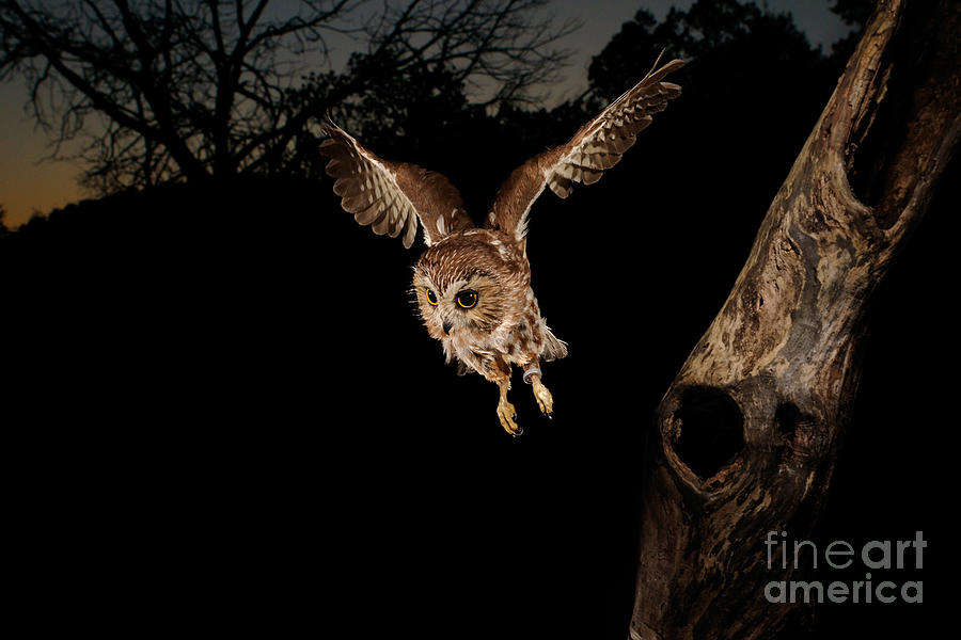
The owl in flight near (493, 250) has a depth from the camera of 43.2 cm.
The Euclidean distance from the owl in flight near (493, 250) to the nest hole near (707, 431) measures 19.7 cm.
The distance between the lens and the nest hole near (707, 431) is 45.9 cm.
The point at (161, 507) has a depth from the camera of 54.3 cm.
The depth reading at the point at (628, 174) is 52.6 cm.
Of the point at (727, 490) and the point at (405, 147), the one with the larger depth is the point at (405, 147).
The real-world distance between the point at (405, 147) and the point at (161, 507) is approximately 38.8 cm.
